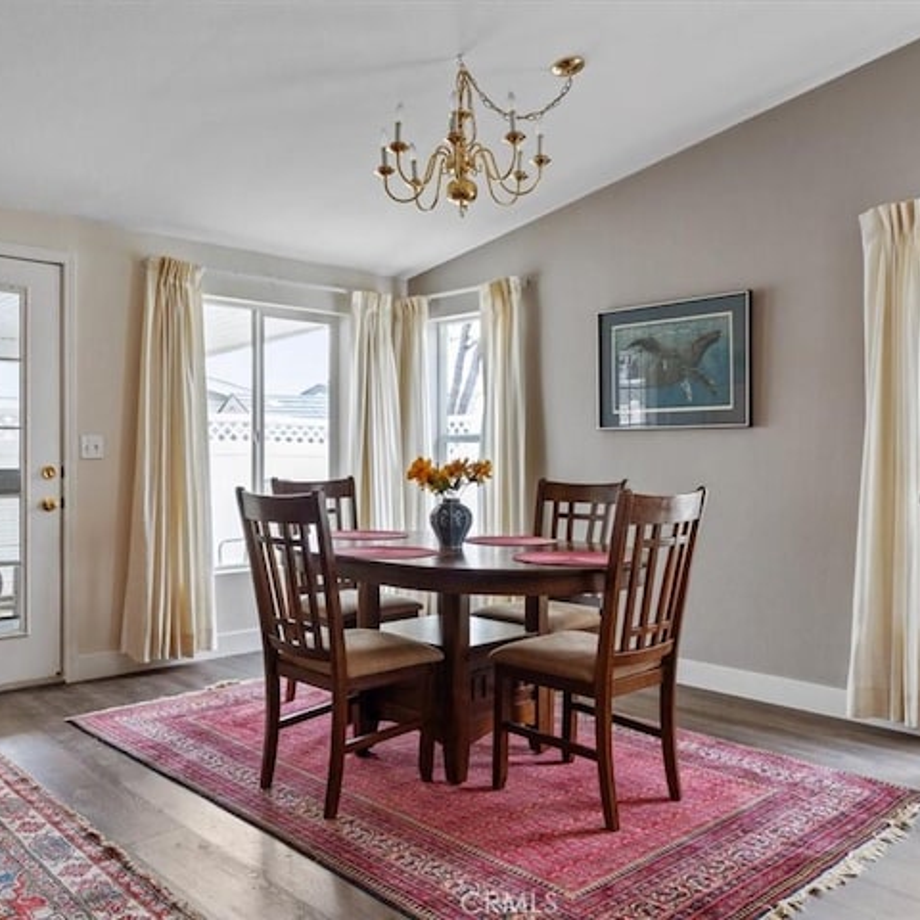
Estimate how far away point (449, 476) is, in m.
3.17
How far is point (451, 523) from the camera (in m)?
3.13
